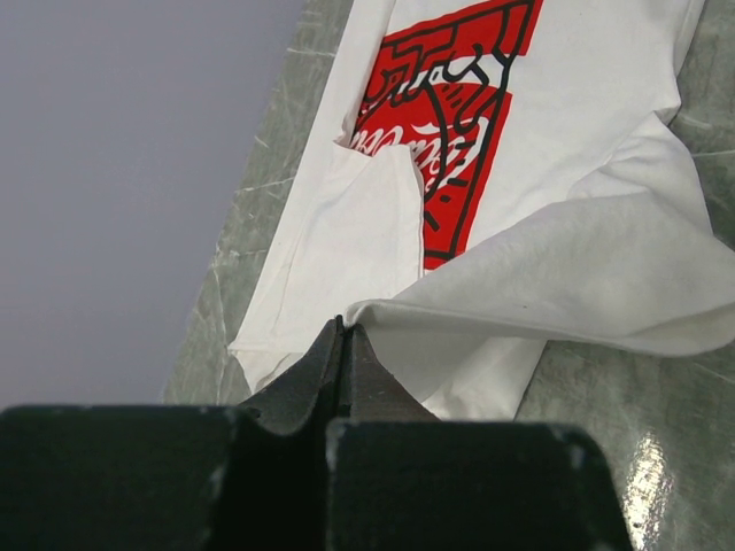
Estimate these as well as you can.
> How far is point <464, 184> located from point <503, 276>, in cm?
Around 19.8 centimeters
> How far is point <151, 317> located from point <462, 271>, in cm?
Around 59.7 centimeters
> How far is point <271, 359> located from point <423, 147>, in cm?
Around 27.1 centimeters
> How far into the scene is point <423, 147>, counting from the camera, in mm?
Around 418 millimeters
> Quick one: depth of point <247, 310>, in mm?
Around 545 millimeters
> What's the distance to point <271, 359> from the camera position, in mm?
Around 489 millimeters
